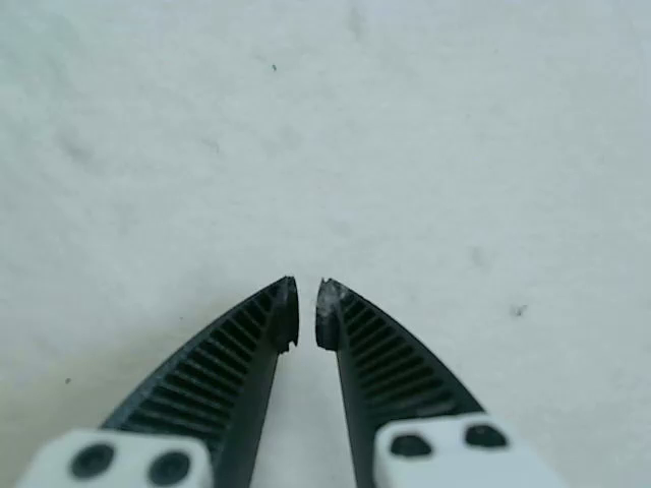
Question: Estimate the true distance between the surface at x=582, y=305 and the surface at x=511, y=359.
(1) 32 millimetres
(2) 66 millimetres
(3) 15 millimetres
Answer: (1)

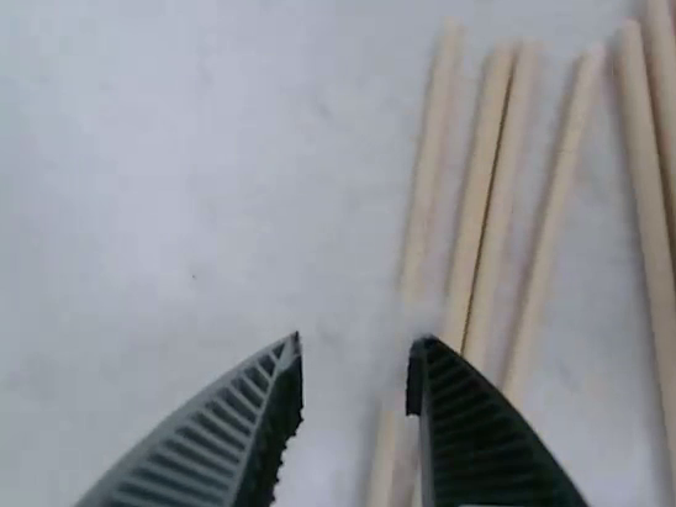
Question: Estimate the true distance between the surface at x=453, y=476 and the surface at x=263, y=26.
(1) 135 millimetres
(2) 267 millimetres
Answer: (1)

